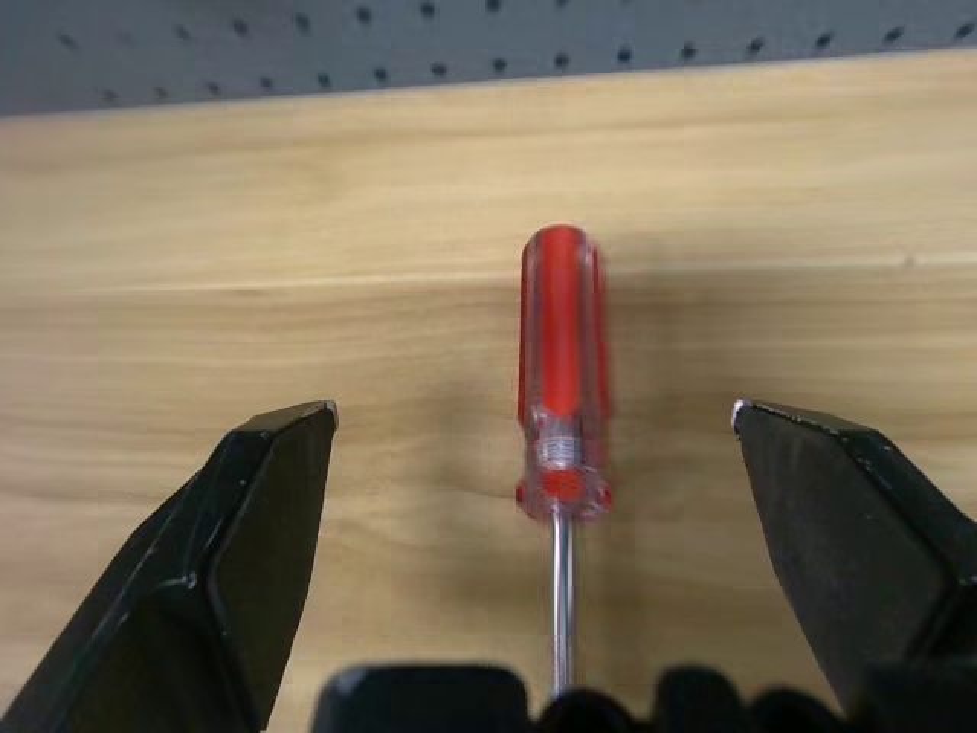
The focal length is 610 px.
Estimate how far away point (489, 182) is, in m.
0.201
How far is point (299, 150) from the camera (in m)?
0.221
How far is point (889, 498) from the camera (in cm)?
6.7
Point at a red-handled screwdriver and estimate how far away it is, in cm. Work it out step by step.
Location: (564, 381)
Endpoints: (525, 461), (605, 461)
Span in pixels = 605 − 525 = 80 px
True span ≈ 1.8 cm
Distance = focal length × true span ÷ span in pixels = 610 × 1.8 ÷ 80 = 13.7 cm
